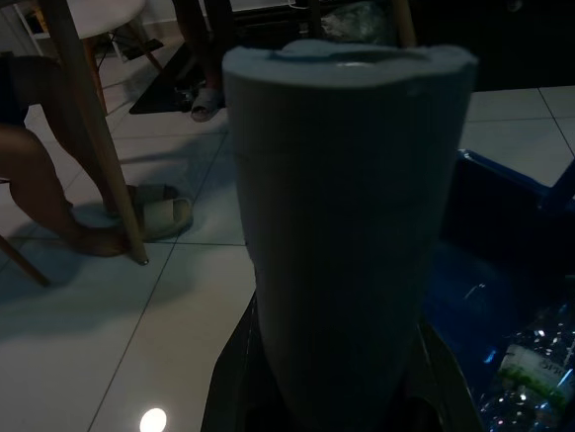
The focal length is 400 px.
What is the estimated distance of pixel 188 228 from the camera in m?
1.156

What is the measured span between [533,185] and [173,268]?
0.868 metres

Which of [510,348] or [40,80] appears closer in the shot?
[510,348]

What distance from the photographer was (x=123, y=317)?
0.974 meters

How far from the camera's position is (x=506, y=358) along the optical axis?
0.422 m

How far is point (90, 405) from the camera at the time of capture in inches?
33.03

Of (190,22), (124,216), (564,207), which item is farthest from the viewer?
(190,22)

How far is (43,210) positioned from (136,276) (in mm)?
275

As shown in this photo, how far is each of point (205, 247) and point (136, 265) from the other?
0.194m

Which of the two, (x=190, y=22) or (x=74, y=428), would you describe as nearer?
(x=74, y=428)

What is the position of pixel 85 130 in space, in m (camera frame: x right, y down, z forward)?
(-0.529, -0.222, 1.049)

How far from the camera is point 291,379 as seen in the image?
6.4 centimetres

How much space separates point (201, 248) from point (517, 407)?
84.2 cm

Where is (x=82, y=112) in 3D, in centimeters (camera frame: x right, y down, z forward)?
(-45.4, -22.9, 88.5)

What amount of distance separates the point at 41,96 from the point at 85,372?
0.671 m

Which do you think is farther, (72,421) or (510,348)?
(72,421)

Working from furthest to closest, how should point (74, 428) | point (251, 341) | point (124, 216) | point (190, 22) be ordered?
1. point (190, 22)
2. point (124, 216)
3. point (74, 428)
4. point (251, 341)

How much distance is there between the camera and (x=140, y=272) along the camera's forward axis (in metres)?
1.070

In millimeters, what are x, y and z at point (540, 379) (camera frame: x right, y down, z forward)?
(245, 158, 393)

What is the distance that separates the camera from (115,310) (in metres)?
0.993

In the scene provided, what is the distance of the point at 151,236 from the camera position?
1.127 meters

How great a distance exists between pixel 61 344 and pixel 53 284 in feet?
0.710

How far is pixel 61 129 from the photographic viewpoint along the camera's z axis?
104.7 cm
